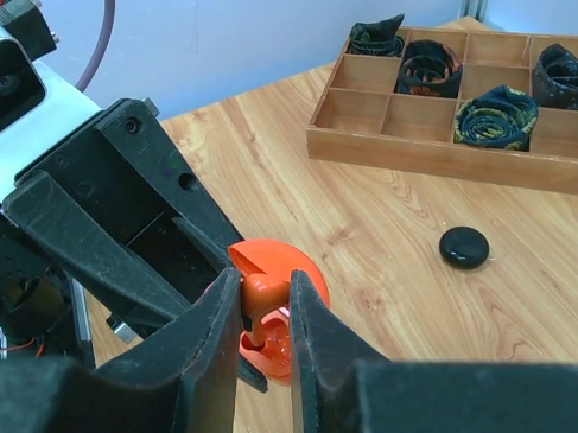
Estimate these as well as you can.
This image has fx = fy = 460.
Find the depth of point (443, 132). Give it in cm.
60.2

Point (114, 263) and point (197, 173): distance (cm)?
44.0

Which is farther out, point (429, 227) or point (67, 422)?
point (429, 227)

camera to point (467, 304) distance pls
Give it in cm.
44.9

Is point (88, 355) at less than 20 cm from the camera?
no

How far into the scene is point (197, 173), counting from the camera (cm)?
61.3

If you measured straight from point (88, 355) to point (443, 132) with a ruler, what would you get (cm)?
49.4

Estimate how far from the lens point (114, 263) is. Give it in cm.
18.2

